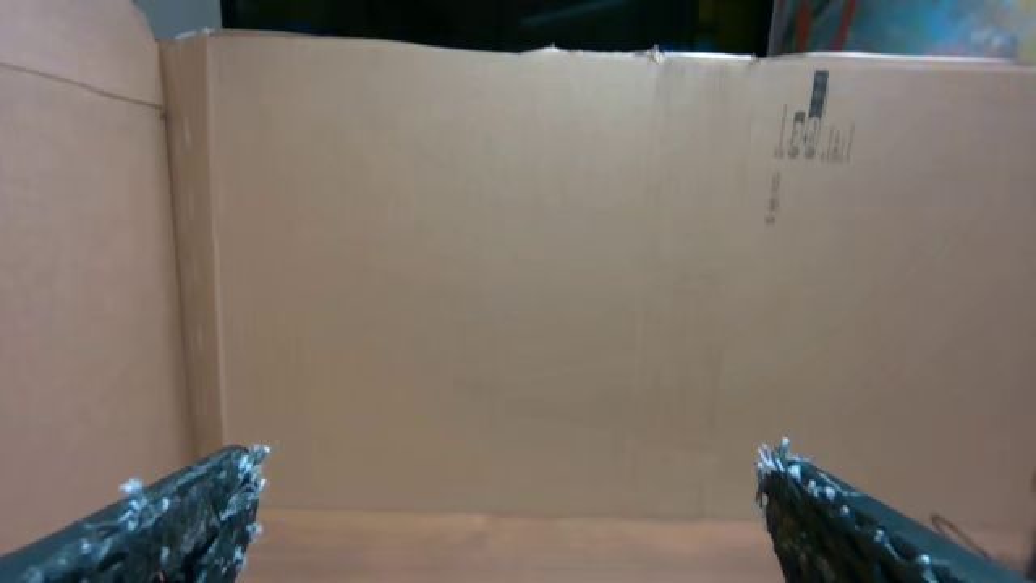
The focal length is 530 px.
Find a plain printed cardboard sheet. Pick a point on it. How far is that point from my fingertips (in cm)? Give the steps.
Where the fingertips would meet: at (514, 478), depth ~ 9.5 cm
Plain printed cardboard sheet: at (573, 269), depth ~ 81.6 cm
Forward = object depth - fingertip depth = 81.6 - 9.5 = 72.1 cm
Right of the fingertips ~ 8.4 cm
Down from the fingertips ~ -6.9 cm
Straight-line distance = sqrt(forward**2 + right**2 + down**2) = sqrt(72.1**2 + 8.4**2 + (-6.9)**2) = 72.9 cm
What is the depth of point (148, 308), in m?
0.780
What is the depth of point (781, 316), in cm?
83.2
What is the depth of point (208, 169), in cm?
78.8
